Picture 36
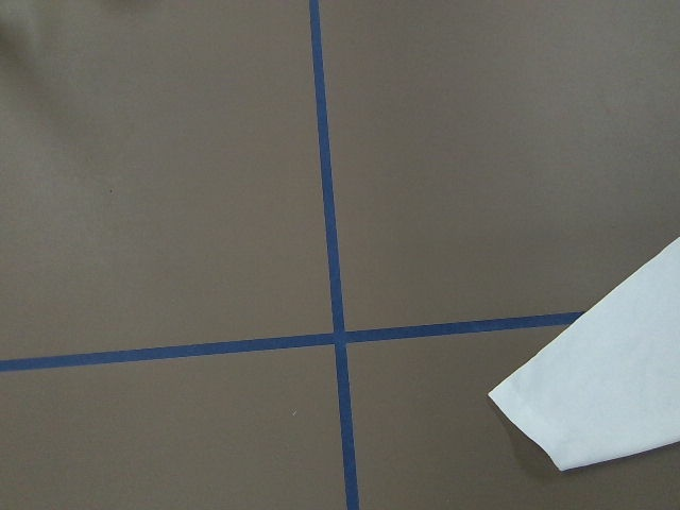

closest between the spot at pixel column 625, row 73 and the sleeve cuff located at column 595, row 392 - The sleeve cuff located at column 595, row 392
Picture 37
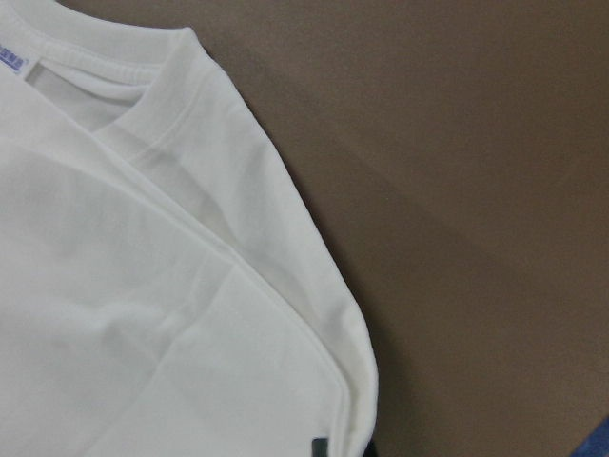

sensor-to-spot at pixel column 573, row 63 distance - 18.1cm
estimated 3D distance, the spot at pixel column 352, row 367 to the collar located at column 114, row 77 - 17.7cm
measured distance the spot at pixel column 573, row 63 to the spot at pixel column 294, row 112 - 11.9cm
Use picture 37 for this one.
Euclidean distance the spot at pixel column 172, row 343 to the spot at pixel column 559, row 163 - 18.8cm
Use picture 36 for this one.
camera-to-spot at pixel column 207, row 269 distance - 45.6cm
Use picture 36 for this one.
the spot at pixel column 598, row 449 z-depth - 39.9cm
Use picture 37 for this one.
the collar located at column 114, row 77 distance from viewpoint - 21.7cm
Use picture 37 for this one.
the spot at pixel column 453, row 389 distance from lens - 19.1cm
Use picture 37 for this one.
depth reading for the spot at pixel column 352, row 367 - 16.8cm
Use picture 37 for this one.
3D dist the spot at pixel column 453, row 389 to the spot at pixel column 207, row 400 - 11.0cm
